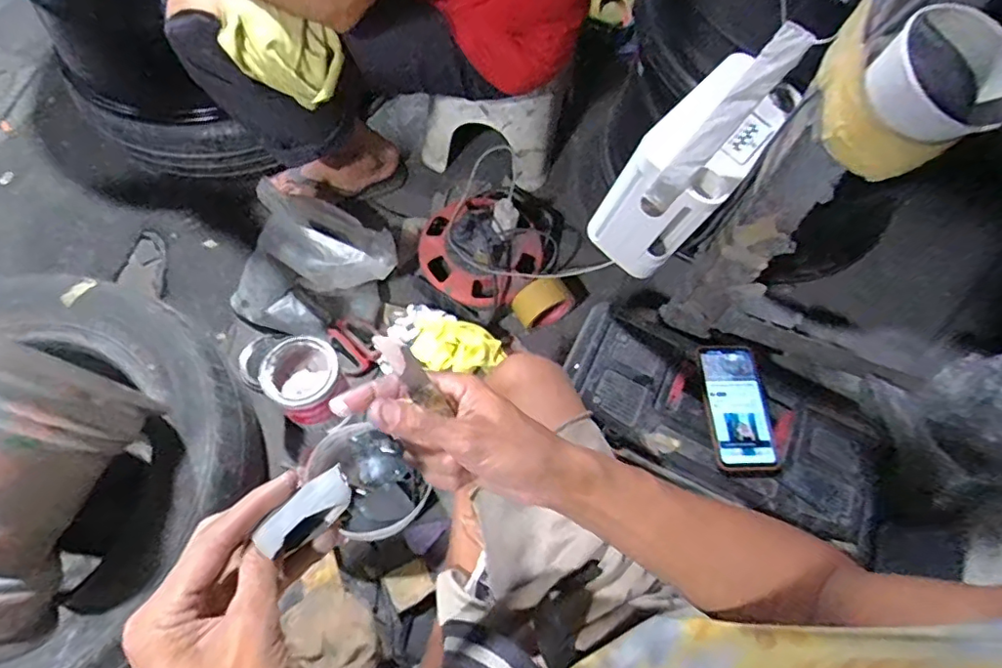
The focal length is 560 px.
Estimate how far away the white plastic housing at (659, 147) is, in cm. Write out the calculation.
Edges: (771, 95), (609, 260)
Physical span across the line of sight ≈ 25.5 cm
Span in the image = √((771 - 609)² + (260 - 95)²) = 231 px
Depth = focal length · physical span / span in the image = 560 · 25.5 / 231 = 61.8 cm
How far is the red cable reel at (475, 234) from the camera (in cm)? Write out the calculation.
Edges: (417, 249), (556, 249)
Physical span across the line of sight ≈ 22.2 cm
Span in the image = 556 - 417 = 139 px
Depth = focal length · physical span / span in the image = 560 · 22.2 / 139 = 89.4 cm
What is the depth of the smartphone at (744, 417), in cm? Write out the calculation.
Edges: (723, 346), (752, 472)
Physical span across the line of sight ≈ 16.1 cm
Span in the image = √((752 - 723)² + (472 - 346)²) = 129 px
Depth = focal length · physical span / span in the image = 560 · 16.1 / 129 = 69.9 cm
